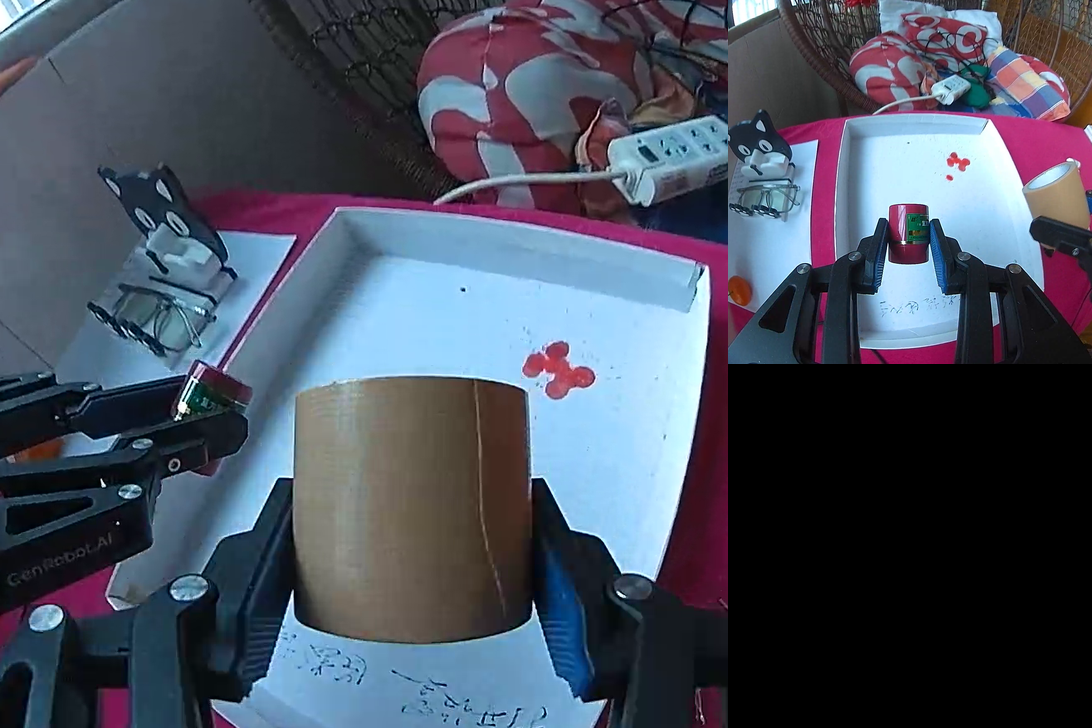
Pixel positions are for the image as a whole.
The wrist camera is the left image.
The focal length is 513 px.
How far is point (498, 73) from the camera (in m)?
0.343
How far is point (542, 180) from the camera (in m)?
0.345
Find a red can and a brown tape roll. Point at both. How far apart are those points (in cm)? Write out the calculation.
Red can: pixel (215, 393), depth ≈ 18.8 cm
Brown tape roll: pixel (411, 508), depth ≈ 7.8 cm
Offset across the image ≈ 7.7 cm
Depth offset = 18.8 - 7.8 = 11.0 cm
Straight-line distance = sqrt(offset across the image^2 + depth offset^2) = sqrt(7.7^2 + 11.0^2) = 13.4 cm
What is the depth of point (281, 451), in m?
0.301
